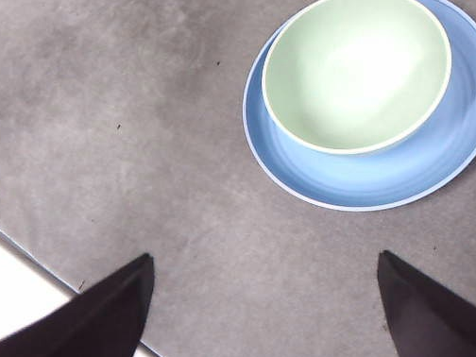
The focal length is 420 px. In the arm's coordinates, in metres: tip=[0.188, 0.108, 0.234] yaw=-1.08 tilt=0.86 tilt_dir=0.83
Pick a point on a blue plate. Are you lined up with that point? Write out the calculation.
Blue plate: at (393, 177)
Where the gripper would land, going straight down: (369, 323)
Offset right in the image: about 0.029 m
Offset up in the image: about 0.105 m
Image right, in the arm's axes = (cos(yaw), sin(yaw)) = (cos(-1.08), sin(-1.08)) = (0.471, -0.882)
Image up, in the arm's axes = (-sin(yaw), cos(yaw)) = (0.882, 0.471)
Move = offset right * image right + offset up * image up = 0.029 * (0.471, -0.882) + 0.105 * (0.882, 0.471) = (0.106, 0.024) m
Goal = tip + move = (0.188, 0.108) + (0.106, 0.024) = (0.294, 0.132) m
Length of the move = sqrt(0.106^2 + 0.024^2) = 0.109 m
Lined up (within 0.02 m)? 0.109 >= 0.02, so no
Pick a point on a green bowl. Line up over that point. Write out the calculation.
Green bowl: at (357, 71)
Where the gripper would land, going straight down: (369, 323)
Offset right in the image: about 0.010 m (measured parallel to the ground, though from here the point appears left of the landing spot)
Offset up in the image: about 0.207 m
Image right, in the arm's axes = (cos(yaw), sin(yaw)) = (cos(-1.08), sin(-1.08)) = (0.471, -0.882)
Image up, in the arm's axes = (-sin(yaw), cos(yaw)) = (0.882, 0.471)
Move = offset right * image right + offset up * image up = 0.010 * (0.471, -0.882) + 0.207 * (0.882, 0.471) = (0.187, 0.089) m
Goal = tip + move = (0.188, 0.108) + (0.187, 0.089) = (0.375, 0.197) m
Length of the move = sqrt(0.187^2 + 0.089^2) = 0.207 m
Lined up already (within 0.02 m)? 0.207 >= 0.02, so no
